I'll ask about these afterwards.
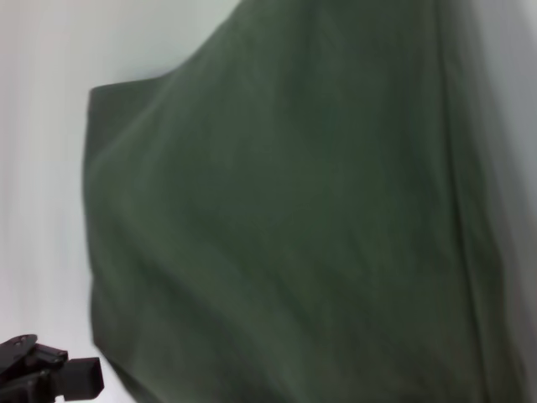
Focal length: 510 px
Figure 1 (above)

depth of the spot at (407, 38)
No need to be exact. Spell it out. Eight inches.
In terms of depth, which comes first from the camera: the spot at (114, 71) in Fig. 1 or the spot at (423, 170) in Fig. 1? The spot at (423, 170) in Fig. 1.
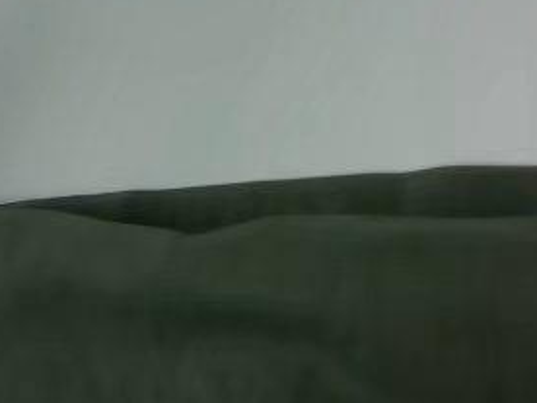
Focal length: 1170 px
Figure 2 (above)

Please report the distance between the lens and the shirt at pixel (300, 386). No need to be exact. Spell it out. Fourteen inches.
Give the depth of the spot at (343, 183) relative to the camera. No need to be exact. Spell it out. Fifteen inches.
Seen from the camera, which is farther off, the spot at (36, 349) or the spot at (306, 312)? The spot at (36, 349).
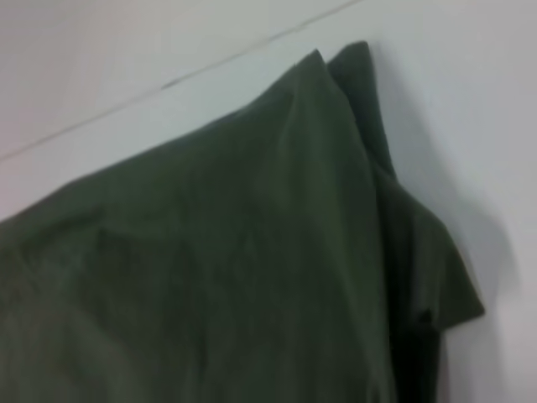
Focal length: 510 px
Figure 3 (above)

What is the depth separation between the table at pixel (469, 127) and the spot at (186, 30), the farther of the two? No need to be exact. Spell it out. Seven inches.
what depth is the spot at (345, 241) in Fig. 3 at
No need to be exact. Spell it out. Ten inches.
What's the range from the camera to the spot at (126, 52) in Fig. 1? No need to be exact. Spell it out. Fifteen inches.
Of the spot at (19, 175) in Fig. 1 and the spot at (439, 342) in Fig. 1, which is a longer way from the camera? The spot at (19, 175) in Fig. 1.
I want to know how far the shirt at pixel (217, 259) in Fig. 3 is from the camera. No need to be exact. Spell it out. Eleven inches.
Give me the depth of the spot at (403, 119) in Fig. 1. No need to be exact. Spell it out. Eight inches.
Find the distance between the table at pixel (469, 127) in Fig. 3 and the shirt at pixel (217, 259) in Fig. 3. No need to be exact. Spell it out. Six inches.
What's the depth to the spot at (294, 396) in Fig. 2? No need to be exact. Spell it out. Fourteen inches.
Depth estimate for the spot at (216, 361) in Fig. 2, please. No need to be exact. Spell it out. Fifteen inches.
